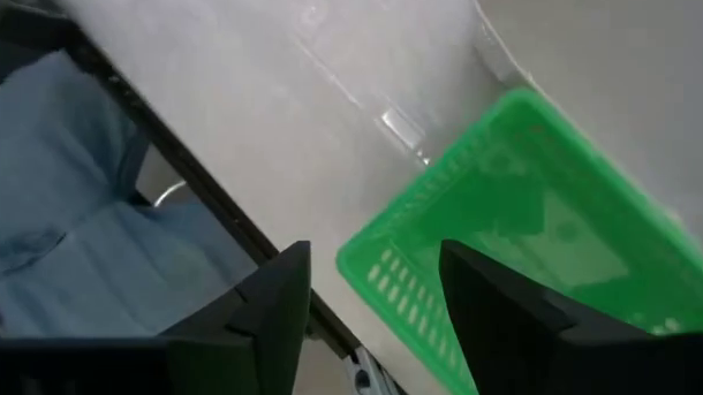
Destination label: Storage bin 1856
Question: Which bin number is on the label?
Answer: Bin 1856

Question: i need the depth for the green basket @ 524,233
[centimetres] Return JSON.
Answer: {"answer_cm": 21}

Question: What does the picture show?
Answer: A tilted, blurry view past black gripper fingers shows a green basket on a pale table, with blue fabric beyond the table's edge.

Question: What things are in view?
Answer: A green plastic basket, a pale tabletop with a dark edge, blue fabric and two black gripper fingers are in view.

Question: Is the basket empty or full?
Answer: The basket looks empty.

